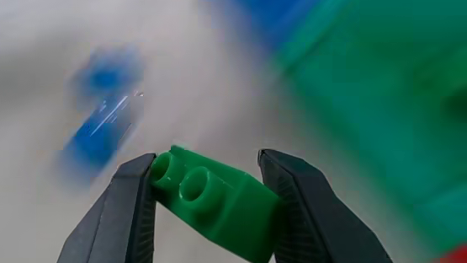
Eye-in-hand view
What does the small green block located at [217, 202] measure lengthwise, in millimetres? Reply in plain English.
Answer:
The true length of the small green block located at [217, 202], not its pixel size, is 37 millimetres.
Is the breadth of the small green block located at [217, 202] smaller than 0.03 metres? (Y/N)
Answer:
Y
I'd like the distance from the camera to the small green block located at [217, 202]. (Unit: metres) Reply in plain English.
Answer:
Seen from the camera, the small green block located at [217, 202] lies at a depth of 0.073 metres.
